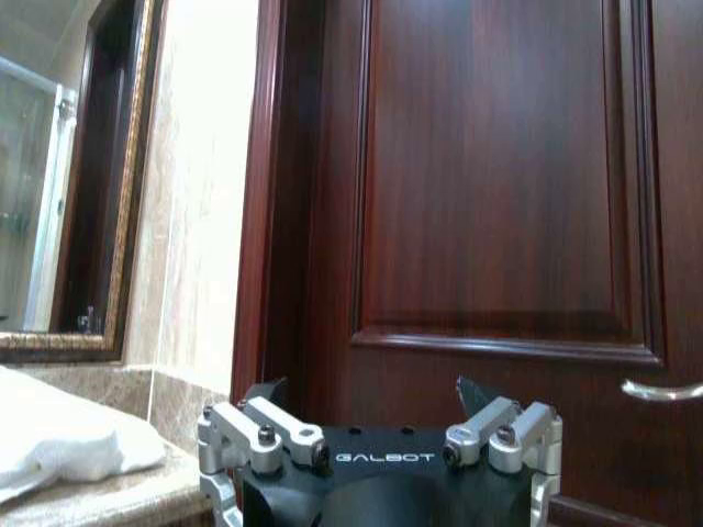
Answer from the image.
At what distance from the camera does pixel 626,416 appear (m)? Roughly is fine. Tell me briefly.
From where the picture was taken, pixel 626,416 is about 0.40 m away.

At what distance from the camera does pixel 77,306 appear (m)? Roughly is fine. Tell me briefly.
From where the picture was taken, pixel 77,306 is about 1.65 m away.

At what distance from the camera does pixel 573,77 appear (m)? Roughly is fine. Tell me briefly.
From where the picture was taken, pixel 573,77 is about 0.48 m away.

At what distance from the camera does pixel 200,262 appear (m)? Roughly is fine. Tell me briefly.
From where the picture was taken, pixel 200,262 is about 0.86 m away.

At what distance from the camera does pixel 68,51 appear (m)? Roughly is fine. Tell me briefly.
From where the picture was taken, pixel 68,51 is about 2.16 m away.

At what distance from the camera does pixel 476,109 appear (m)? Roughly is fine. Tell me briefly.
From where the picture was taken, pixel 476,109 is about 0.56 m away.

